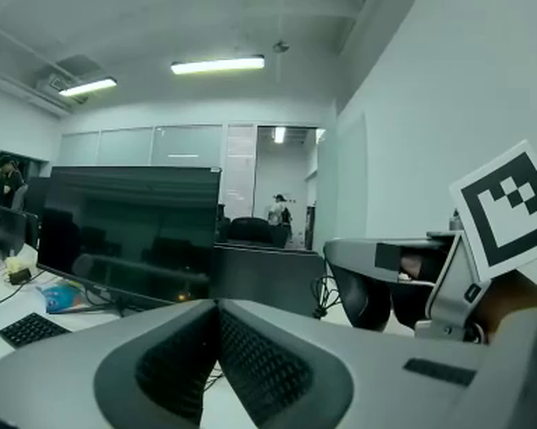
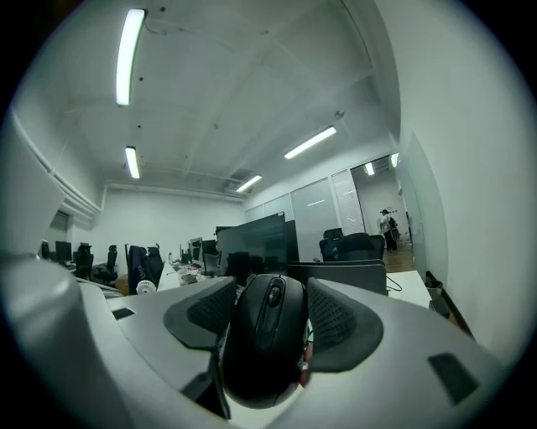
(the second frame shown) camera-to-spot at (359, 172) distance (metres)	2.97
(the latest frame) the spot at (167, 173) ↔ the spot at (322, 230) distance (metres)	5.84
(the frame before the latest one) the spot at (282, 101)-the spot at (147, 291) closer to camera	spot at (147, 291)
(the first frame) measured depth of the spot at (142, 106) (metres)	3.47
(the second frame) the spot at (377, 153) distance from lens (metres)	2.37
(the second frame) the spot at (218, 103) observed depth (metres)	2.01
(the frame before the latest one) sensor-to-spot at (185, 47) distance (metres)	2.93
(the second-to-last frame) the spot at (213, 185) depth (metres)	0.57
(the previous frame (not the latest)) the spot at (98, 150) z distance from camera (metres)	3.48
